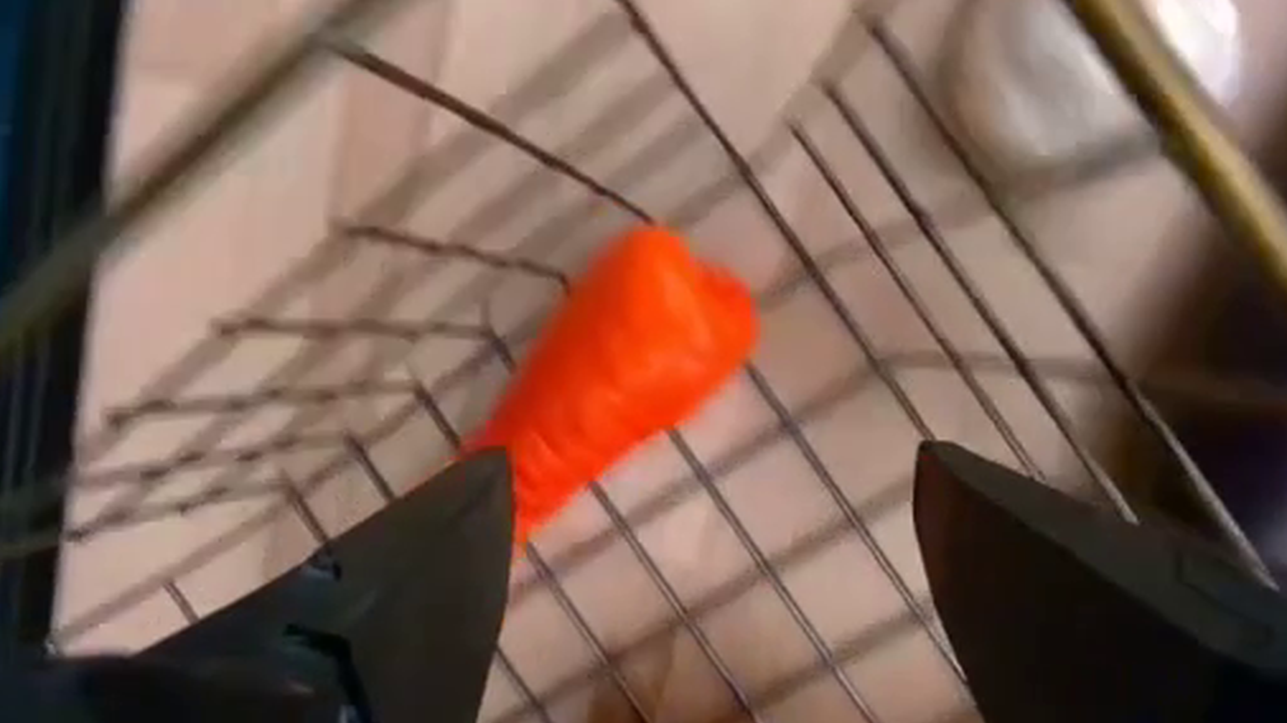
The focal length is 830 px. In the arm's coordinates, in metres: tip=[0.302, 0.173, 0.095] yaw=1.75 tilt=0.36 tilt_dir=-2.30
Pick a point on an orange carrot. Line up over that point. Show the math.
Orange carrot: at (616, 375)
Where the gripper would land: (763, 396)
Error right in the image ≈ -0.027 m
Error up in the image ≈ 0.009 m
Image right, in the arm's axes = (cos(yaw), sin(yaw)) = (cos(1.75), sin(1.75)) = (-0.178, 0.984)
Image up, in the arm's axes = (-sin(yaw), cos(yaw)) = (-0.984, -0.178)
Move = error right · image right + error up · image up = -0.027 · (-0.178, 0.984) + 0.009 · (-0.984, -0.178) = (-0.004, -0.028) m
Goal = tip + move = (0.302, 0.173) + (-0.004, -0.028) = (0.298, 0.145) m
Distance to move = √((-0.004)² + (-0.028)²) = 0.028 m
Lined up before the move (within 0.02 m)? 0.028 ≥ 0.02, so no
